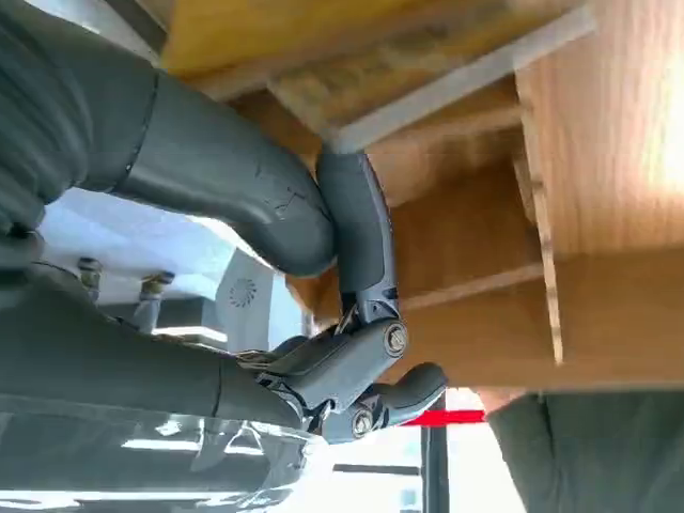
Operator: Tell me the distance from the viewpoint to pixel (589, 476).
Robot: 0.68 metres
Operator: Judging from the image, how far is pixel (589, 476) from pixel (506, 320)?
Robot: 0.63 metres
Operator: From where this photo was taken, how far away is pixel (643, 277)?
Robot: 0.20 metres
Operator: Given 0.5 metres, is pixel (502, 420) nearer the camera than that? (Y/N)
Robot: N
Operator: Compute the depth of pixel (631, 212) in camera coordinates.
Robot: 0.19 metres
